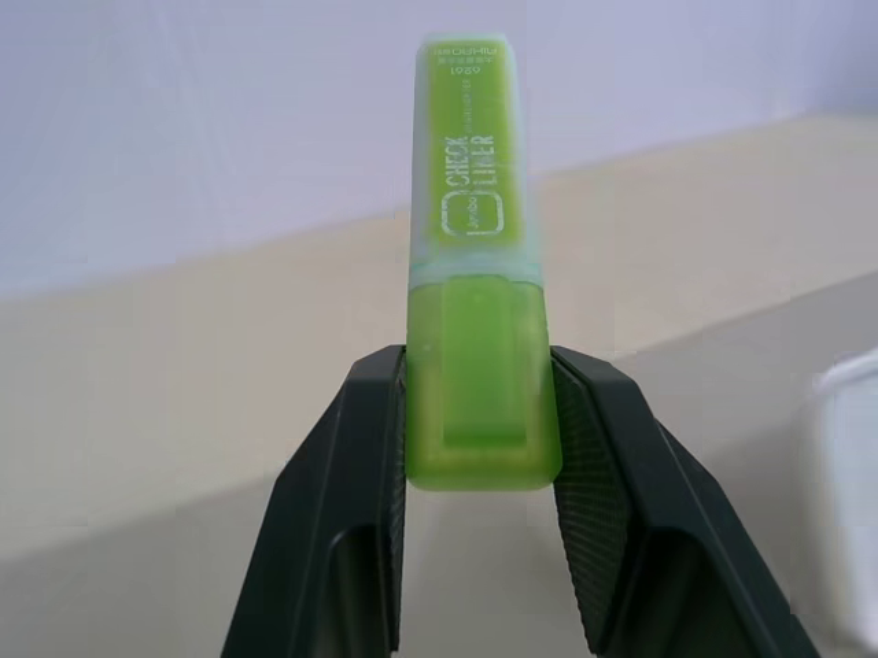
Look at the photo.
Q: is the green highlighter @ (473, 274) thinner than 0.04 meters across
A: yes
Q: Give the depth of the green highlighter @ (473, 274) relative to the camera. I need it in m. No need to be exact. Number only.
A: 0.10
